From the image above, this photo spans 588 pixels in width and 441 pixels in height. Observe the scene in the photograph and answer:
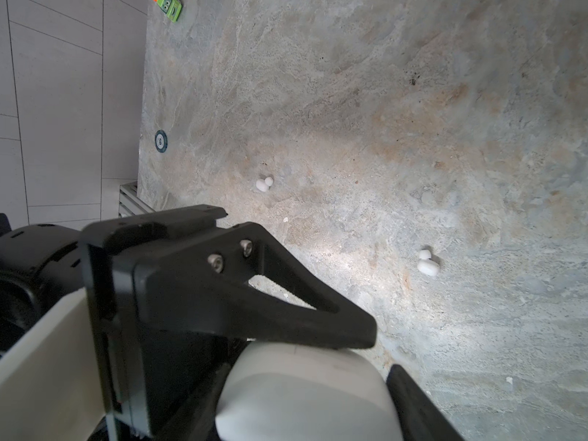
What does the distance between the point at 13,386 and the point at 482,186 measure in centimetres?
31.2

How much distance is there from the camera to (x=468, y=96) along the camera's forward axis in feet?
0.764

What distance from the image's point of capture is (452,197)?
0.807ft

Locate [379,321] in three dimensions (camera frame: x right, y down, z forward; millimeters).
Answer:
(108, 120, 300)

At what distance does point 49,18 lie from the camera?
18.35 inches

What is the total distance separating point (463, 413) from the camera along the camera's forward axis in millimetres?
254

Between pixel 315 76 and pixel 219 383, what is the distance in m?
0.328

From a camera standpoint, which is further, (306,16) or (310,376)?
(306,16)

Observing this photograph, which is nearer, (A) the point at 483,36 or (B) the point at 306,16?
(A) the point at 483,36

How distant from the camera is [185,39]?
17.68 inches

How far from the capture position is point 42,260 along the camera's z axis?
125 millimetres

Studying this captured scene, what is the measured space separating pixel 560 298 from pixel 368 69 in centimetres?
27.9

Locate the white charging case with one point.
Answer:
[299,390]

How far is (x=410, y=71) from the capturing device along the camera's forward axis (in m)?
0.259

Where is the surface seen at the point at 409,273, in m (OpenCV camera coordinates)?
(0.133, 0.058, 0.275)

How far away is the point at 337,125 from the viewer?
1.011 ft

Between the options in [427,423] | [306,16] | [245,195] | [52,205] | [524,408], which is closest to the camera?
[427,423]

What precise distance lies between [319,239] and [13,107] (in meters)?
0.582
